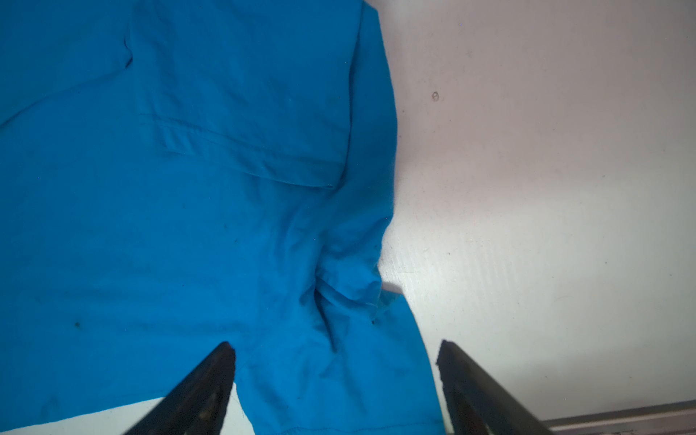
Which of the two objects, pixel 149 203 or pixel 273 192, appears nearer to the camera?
pixel 273 192

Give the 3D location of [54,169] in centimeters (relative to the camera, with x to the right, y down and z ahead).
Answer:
(-24.4, -3.8, 21.2)

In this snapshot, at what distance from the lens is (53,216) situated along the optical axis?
0.22m

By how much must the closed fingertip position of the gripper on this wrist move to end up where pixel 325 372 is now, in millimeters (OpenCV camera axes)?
(-7, 73, 110)

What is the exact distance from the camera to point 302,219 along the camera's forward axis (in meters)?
0.18

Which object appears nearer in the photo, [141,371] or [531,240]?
[531,240]

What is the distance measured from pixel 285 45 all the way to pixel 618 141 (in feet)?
0.75

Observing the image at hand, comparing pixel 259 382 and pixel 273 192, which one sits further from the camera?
pixel 259 382

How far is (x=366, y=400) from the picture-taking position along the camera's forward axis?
0.21 m

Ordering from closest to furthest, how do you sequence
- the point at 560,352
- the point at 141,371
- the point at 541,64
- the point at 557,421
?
the point at 541,64 → the point at 560,352 → the point at 557,421 → the point at 141,371

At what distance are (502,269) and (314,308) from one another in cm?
14.2

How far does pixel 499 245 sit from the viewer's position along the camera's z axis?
0.18 metres

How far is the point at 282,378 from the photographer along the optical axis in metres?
0.21

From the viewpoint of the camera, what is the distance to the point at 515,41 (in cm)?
16.0

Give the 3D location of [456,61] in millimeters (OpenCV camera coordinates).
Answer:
(83, -99, 166)

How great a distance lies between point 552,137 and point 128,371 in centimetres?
40.3

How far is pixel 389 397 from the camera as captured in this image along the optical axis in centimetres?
20.5

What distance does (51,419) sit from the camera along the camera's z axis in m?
0.26

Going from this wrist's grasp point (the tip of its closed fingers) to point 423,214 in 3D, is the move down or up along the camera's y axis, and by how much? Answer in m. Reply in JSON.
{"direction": "up", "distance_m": 0.051}

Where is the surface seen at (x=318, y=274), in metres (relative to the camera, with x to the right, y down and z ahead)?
(-0.013, 0.040, 0.180)

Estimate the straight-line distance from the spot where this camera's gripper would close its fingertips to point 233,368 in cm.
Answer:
3.9

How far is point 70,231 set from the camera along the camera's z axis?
219 millimetres

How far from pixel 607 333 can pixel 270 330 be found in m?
0.25

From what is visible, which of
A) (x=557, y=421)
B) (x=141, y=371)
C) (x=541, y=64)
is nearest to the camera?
(x=541, y=64)

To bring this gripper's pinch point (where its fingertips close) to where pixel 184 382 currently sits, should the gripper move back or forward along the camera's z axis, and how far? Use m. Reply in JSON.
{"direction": "back", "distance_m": 0.022}

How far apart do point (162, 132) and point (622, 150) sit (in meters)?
0.32

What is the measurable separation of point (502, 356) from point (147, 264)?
11.92 inches
